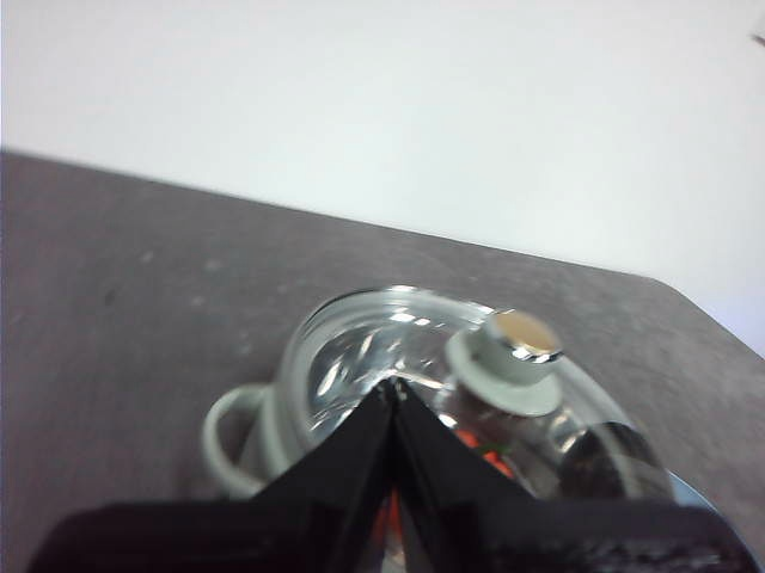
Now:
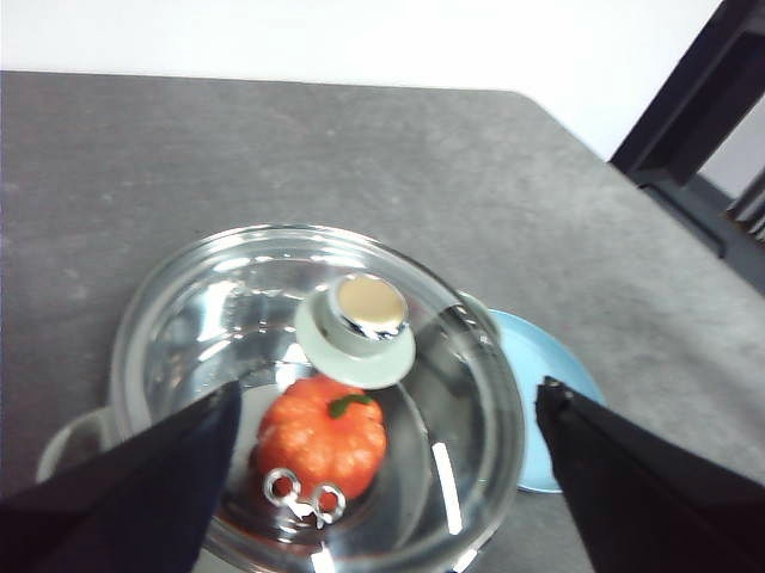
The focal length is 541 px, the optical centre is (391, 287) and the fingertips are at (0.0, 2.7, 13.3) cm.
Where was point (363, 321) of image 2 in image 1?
[517, 343]
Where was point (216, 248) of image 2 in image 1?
[383, 300]
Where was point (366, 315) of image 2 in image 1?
[520, 340]
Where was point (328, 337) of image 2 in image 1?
[479, 360]
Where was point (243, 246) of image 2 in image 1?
[406, 304]
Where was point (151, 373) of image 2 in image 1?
[311, 379]
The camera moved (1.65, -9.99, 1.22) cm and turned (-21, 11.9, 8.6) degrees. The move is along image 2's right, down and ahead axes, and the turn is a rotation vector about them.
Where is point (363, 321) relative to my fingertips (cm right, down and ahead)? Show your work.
Match in image 1: (517, 343)
Lens distortion: small
Corrected for the turn = (517, 343) rotated by (21, -11.9, -8.6) degrees = (396, 131)
Shift in y = 131 - 321 = -190 px
Pixels from centre = 131 - 287 = -156 px
Depth = (focal length * move down - pixels from centre * move ahead) / shift = (541 * (-9.99) - (-156) * 1.22) / (-190) = (-5404.59 - (-190.32)) / (-190) = -5214.27 / (-190) = 27.4 cm
Right of the camera = (x - centre x) * depth / focal length = (363 - 391) * 27.4 / 541 = -1.4 cm
Down from the camera = (y - centre y) * depth / focal length = (321 - 287) * 27.4 / 541 = 1.7 cm
Offset = (right, down, depth) - fingertips = (-1.4, 1.7, 27.4) - (0.0, 2.7, 13.3) = (-1.4, -1.0, 14.1) cm
Would closing now pinch that exact spot? no
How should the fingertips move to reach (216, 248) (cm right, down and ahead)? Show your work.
Match in image 1: (383, 300)
Lens distortion: small
Corrected for the turn = (383, 300) rotated by (21, -11.9, -8.6) degrees = (250, 102)
Shift in y = 102 - 248 = -146 px
Pixels from centre = 102 - 287 = -185 px
Depth = (focal length * move down - pixels from centre * move ahead) / shift = (541 * (-9.99) - (-185) * 1.22) / (-146) = (-5404.59 - (-225.7)) / (-146) = -5178.89 / (-146) = 35.5 cm
Right of the camera = (x - centre x) * depth / focal length = (216 - 391) * 35.5 / 541 = -11.5 cm
Down from the camera = (y - centre y) * depth / focal length = (248 - 287) * 35.5 / 541 = -2.6 cm
Offset = (right, down, depth) - fingertips = (-11.5, -2.6, 35.5) - (0.0, 2.7, 13.3) = (-11.5, -5.3, 22.2) cm
Would closing now pinch that exact spot? no
